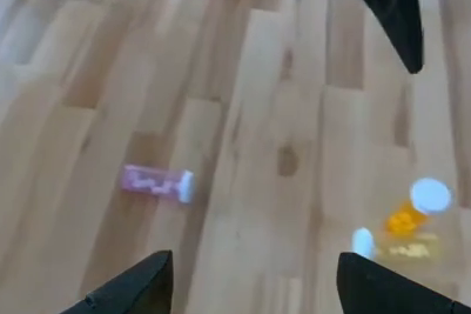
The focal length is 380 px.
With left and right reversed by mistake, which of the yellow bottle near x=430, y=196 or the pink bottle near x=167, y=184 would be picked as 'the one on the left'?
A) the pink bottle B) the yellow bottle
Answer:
B)
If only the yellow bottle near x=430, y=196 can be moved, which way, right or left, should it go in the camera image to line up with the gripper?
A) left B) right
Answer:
A)
